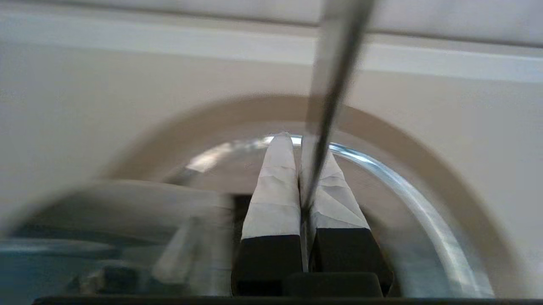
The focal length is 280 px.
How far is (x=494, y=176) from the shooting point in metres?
0.23

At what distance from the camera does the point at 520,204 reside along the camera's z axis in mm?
221

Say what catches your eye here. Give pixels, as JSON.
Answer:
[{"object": "thin hooked ladle rod", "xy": [335, 76]}]
